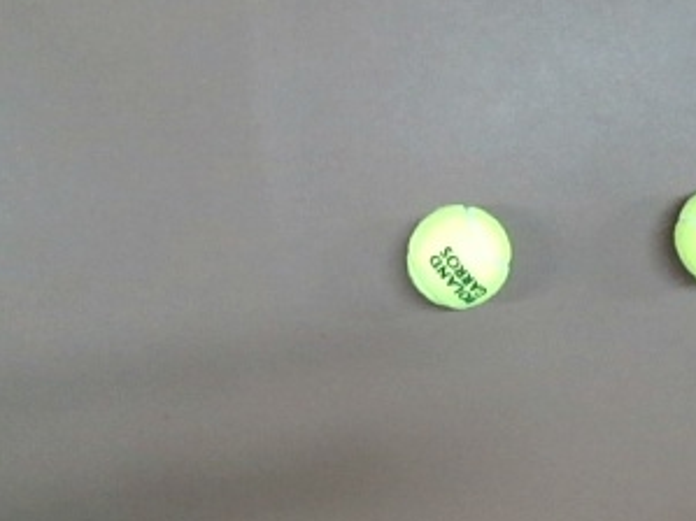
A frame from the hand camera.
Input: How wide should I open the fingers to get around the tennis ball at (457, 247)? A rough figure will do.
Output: 7 centimeters.
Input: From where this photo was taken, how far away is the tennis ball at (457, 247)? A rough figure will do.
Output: 57 centimeters.
